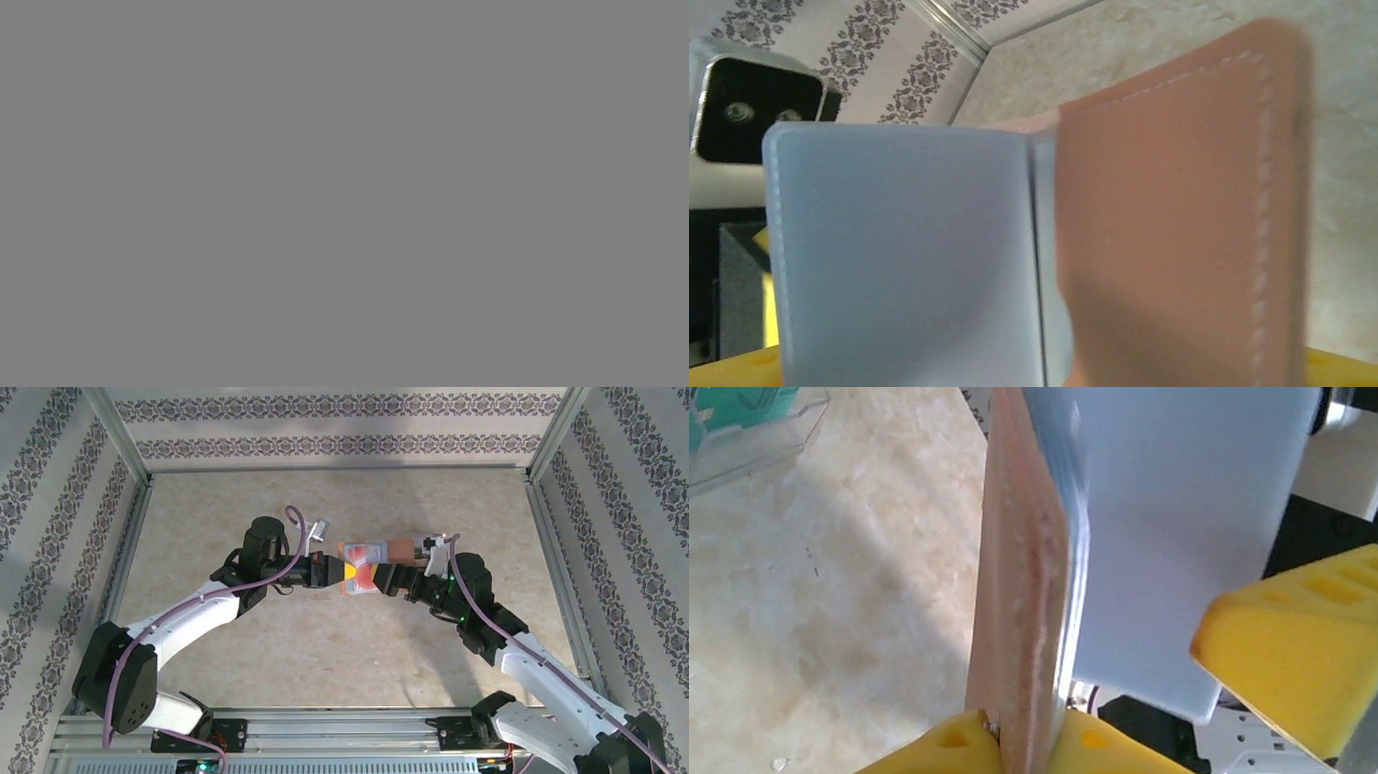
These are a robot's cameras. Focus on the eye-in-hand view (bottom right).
- required gripper move to reach the grey-blue inner leaf at pixel (1176, 494): Right 0.037m, up 0.028m and forward 0.053m.
